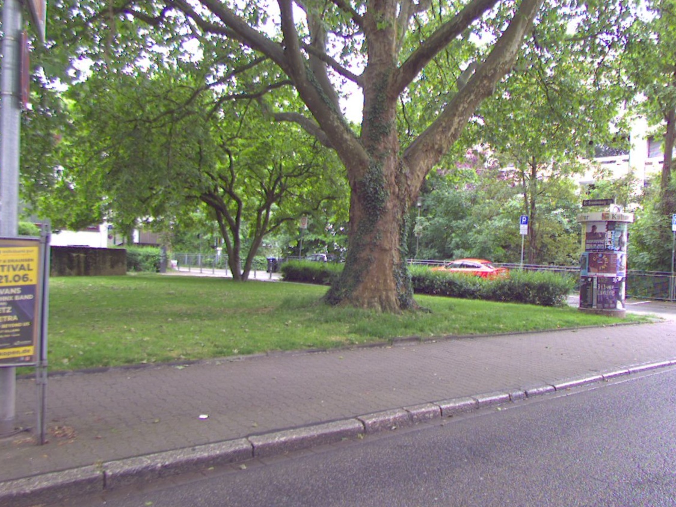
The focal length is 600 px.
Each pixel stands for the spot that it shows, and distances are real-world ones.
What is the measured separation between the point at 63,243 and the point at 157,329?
963 inches

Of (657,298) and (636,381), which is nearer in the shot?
(636,381)

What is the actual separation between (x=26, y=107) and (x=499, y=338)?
855cm

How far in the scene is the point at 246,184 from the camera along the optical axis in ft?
100

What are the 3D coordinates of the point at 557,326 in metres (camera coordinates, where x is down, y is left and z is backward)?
(1.54, -4.79, -12.80)

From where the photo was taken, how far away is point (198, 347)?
821cm

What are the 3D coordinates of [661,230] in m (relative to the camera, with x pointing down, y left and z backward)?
(-0.93, -13.28, -24.04)

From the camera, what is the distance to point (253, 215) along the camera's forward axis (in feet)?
103

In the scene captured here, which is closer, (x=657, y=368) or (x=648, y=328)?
(x=657, y=368)

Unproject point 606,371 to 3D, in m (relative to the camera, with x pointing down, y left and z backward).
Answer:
(1.66, -3.93, -8.54)

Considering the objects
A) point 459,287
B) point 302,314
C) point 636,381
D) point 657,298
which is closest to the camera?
point 636,381

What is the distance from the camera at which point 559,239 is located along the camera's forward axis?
35038 mm

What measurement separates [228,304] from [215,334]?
4.51m

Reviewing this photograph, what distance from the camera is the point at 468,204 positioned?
34.7m

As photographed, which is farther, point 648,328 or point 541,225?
point 541,225

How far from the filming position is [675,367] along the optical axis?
931 cm

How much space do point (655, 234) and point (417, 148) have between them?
55.1 ft

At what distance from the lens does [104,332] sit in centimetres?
896

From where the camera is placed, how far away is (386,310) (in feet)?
39.3

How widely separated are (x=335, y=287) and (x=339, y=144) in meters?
2.80

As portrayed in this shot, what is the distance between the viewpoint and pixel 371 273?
40.0 feet

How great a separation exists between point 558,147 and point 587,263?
806cm

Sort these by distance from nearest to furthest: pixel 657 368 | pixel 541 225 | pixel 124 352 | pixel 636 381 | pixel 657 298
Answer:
pixel 124 352 < pixel 636 381 < pixel 657 368 < pixel 657 298 < pixel 541 225
